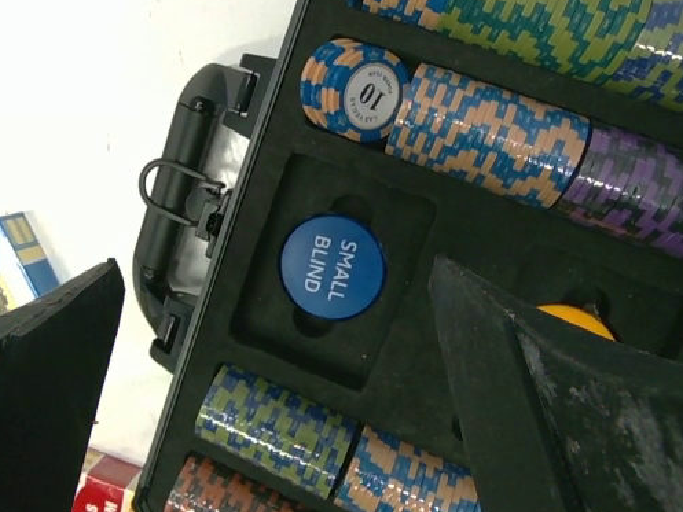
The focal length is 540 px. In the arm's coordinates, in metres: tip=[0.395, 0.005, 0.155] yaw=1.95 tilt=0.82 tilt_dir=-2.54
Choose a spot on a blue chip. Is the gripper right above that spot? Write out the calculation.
Blue chip: at (331, 257)
Spot straight below the gripper: (336, 225)
Offset right in the picture ≈ -0.003 m
Offset up in the picture ≈ -0.015 m
Picture right, in the arm's axes = (cos(yaw), sin(yaw)) = (cos(1.95), sin(1.95)) = (-0.370, 0.929)
Picture up, in the arm's axes = (-sin(yaw), cos(yaw)) = (-0.929, -0.370)
Move = offset right * picture right + offset up * picture up = -0.003 * (-0.370, 0.929) + (-0.015) * (-0.929, -0.370) = (0.015, 0.003) m
Goal = tip + move = (0.395, 0.005) + (0.015, 0.003) = (0.410, 0.008) m
Length of the move = sqrt(0.015^2 + 0.003^2) = 0.015 m
Lined up (within 0.02 m)? 0.015 < 0.02, so yes
